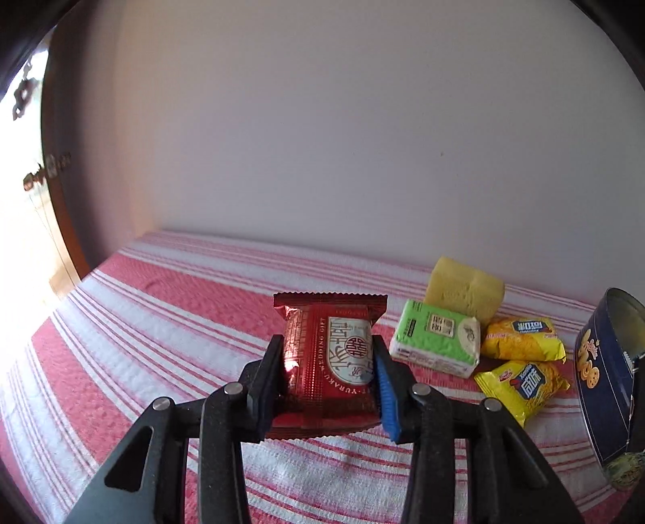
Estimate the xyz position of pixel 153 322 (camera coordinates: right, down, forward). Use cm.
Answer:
(-17.5, 4.7, 20.8)

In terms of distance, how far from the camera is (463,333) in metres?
0.167

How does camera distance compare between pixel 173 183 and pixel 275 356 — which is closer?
pixel 275 356

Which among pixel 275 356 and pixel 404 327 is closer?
pixel 275 356

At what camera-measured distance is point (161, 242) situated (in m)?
0.351

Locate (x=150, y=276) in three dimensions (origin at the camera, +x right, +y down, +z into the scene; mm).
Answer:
(-230, -1, 272)

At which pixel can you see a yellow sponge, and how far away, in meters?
(464, 288), 0.185 meters

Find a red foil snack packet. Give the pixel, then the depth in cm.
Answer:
(331, 319), 10.8 cm

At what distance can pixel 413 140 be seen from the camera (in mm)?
223

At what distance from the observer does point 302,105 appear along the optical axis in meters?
0.231

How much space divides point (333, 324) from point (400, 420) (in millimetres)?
51

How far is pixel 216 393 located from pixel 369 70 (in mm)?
293

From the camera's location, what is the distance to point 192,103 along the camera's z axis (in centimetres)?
24.8

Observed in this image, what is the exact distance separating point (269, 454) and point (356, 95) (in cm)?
32.2

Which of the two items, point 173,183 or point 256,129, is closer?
point 256,129

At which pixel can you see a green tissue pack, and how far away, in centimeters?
[437,339], 16.6 centimeters

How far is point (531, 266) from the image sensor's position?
25.1 centimetres

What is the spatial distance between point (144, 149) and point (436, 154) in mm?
451

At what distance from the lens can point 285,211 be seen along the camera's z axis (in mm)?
315

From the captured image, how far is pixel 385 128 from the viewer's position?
0.736 ft
